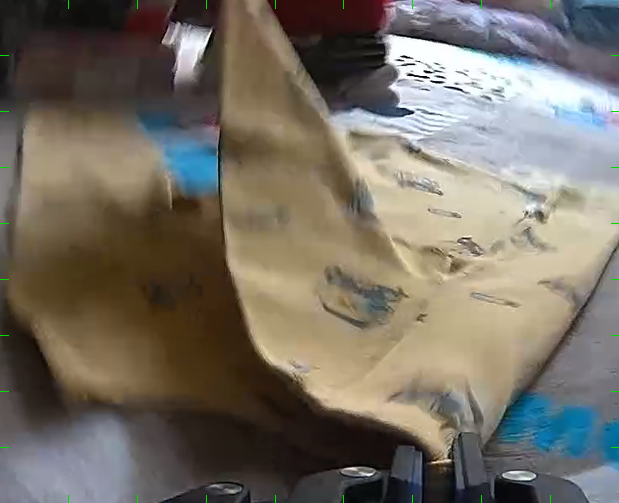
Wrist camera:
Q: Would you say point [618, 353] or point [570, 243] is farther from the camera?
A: point [570, 243]
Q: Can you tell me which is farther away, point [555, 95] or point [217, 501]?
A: point [555, 95]
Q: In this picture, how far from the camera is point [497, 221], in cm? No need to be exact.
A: 34
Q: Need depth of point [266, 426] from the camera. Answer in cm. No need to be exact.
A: 19
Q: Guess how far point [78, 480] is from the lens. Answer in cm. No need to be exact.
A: 17
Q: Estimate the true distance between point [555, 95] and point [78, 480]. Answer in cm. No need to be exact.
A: 83
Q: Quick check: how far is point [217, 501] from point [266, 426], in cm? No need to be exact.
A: 11
